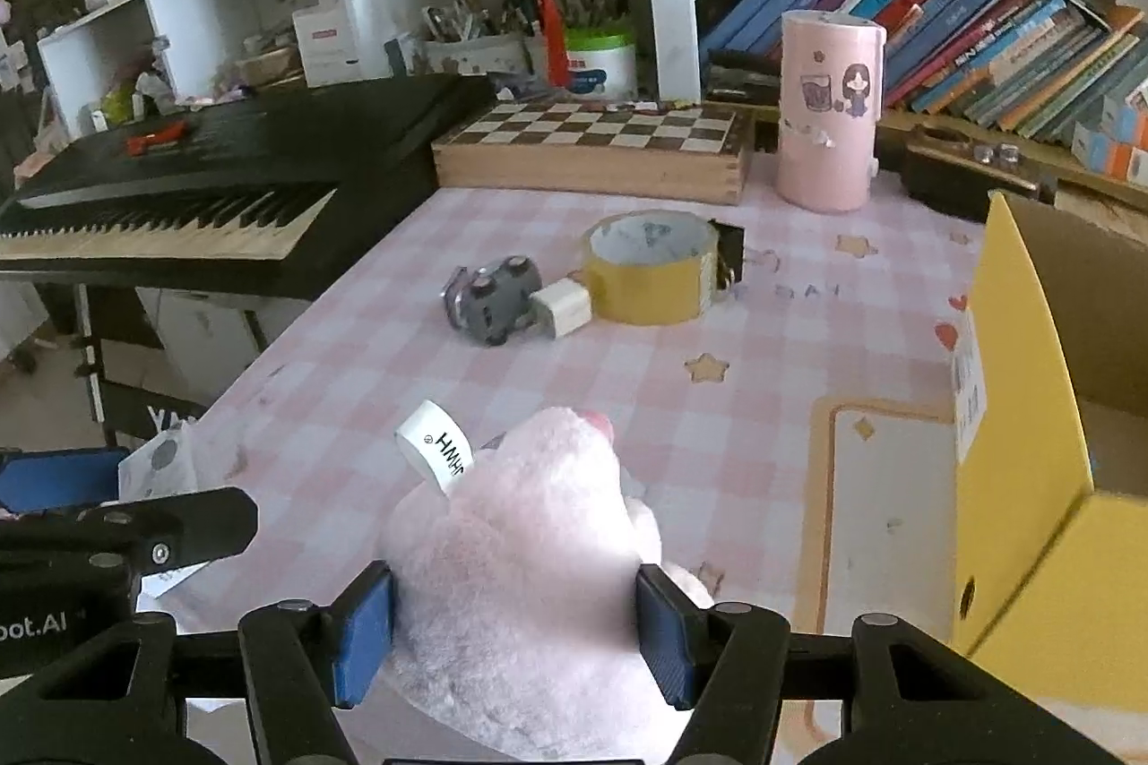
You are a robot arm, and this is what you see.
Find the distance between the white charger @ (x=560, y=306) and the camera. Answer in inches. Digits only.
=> 15.8
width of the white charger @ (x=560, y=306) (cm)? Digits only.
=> 3.6
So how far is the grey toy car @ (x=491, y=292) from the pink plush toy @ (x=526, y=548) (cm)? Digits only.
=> 29.1
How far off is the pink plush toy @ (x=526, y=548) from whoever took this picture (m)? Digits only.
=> 0.124
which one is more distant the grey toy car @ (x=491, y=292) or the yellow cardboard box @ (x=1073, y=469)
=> grey toy car
